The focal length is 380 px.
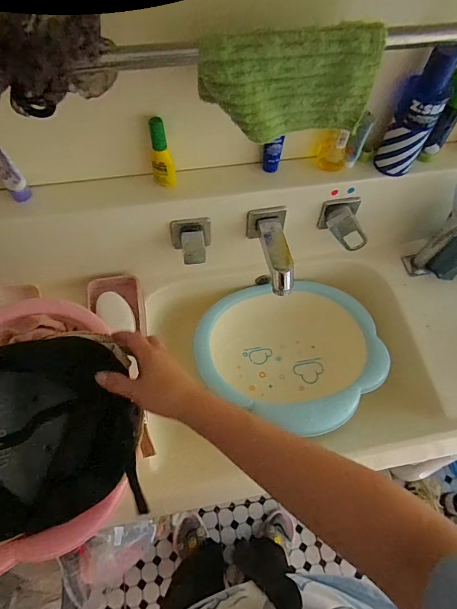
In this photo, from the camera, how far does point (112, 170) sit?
574 millimetres

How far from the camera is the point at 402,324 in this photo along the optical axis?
0.661 metres

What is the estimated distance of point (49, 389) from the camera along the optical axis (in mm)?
422

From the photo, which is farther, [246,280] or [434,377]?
[246,280]

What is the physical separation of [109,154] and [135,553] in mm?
1156

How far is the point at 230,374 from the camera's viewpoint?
716mm

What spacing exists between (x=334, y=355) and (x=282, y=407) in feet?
0.728

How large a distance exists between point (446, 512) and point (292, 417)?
105.0 centimetres

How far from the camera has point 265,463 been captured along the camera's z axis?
1.098 feet

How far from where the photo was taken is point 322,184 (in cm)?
61.9

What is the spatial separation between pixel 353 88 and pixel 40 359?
0.445 m

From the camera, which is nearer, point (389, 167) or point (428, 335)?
point (389, 167)

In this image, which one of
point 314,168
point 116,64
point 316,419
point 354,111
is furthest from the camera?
point 314,168

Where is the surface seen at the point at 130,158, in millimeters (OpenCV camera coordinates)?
(-145, -216, 560)

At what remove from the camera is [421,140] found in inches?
20.39

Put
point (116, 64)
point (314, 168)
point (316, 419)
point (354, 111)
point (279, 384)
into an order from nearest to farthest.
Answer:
point (116, 64) → point (354, 111) → point (316, 419) → point (314, 168) → point (279, 384)

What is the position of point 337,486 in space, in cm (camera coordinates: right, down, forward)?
(8.6, 14.4, 29.9)

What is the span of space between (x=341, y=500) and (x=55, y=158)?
549 mm

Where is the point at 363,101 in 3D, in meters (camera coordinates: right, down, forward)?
(0.147, -0.220, 0.409)

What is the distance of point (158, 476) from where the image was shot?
525 mm

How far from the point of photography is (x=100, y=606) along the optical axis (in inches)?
43.33

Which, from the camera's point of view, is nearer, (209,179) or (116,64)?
(116,64)

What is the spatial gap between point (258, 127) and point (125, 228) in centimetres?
33.0
